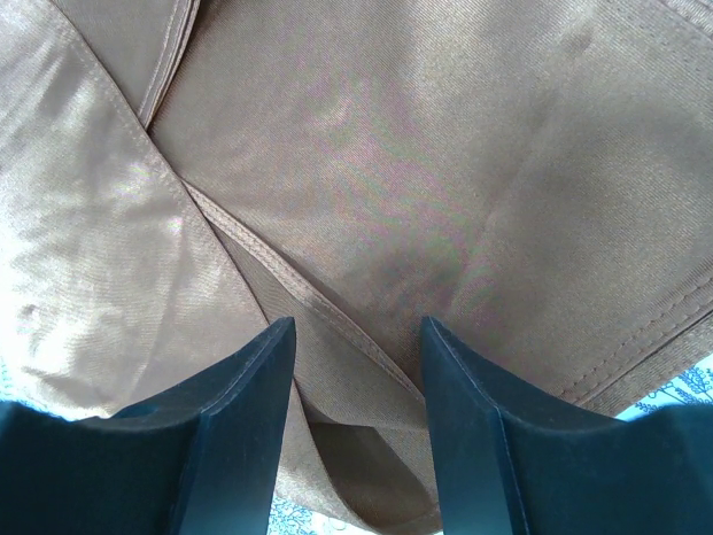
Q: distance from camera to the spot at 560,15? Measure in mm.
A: 123 millimeters
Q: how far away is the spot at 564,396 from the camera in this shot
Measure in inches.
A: 5.4 inches
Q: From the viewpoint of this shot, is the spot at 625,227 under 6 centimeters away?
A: no
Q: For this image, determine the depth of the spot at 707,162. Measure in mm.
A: 114 millimeters
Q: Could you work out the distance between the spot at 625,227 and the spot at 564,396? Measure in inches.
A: 2.1 inches
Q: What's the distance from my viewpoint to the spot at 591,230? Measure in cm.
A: 12.8 centimeters
